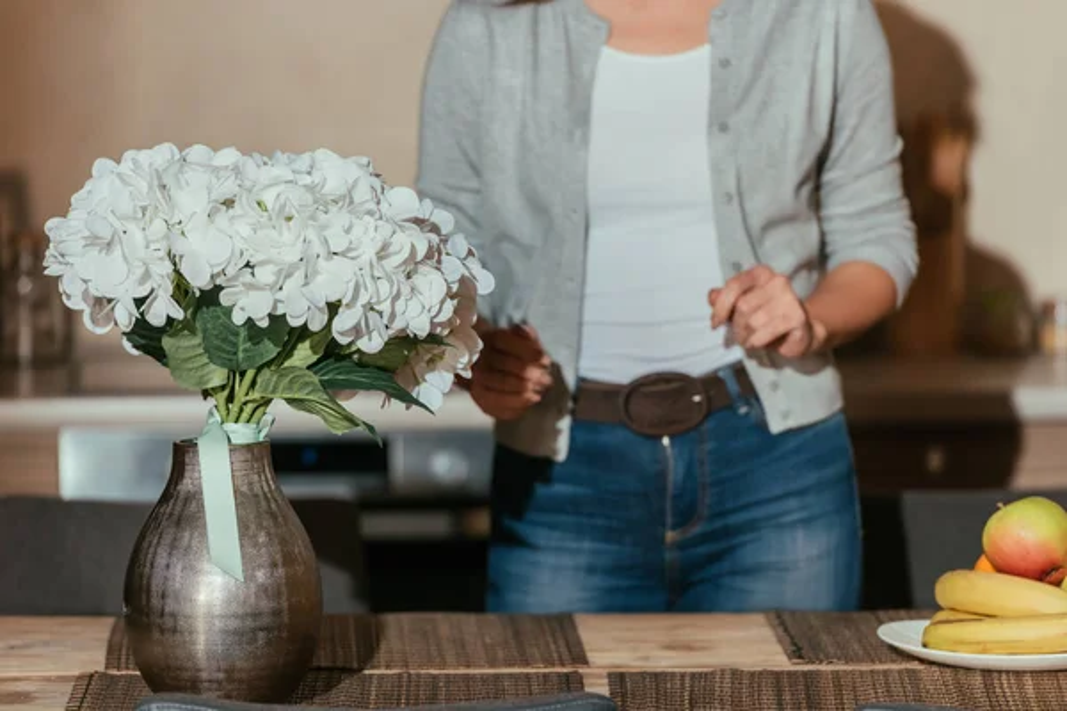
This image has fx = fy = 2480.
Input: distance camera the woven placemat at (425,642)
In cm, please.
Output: Depth: 236cm.
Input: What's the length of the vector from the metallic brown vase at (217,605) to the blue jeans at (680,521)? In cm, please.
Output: approx 74cm
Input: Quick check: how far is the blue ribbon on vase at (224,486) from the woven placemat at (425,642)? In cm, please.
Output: It comes to 37cm.
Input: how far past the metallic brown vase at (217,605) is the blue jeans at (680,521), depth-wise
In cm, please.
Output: About 60cm.
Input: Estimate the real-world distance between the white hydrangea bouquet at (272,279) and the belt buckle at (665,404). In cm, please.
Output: 76cm
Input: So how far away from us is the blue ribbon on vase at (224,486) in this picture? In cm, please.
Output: It's about 207cm away.
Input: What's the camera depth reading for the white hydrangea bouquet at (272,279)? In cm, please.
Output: Depth: 199cm.
